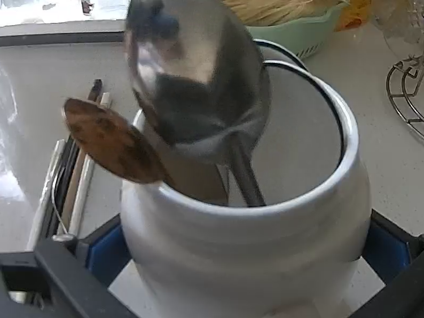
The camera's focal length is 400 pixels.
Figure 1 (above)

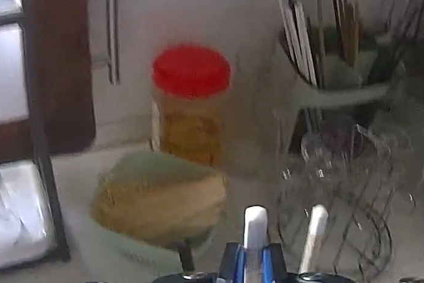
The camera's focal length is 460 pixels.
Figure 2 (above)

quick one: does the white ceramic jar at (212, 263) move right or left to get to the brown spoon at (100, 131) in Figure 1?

left

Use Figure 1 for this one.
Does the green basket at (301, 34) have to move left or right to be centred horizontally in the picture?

left

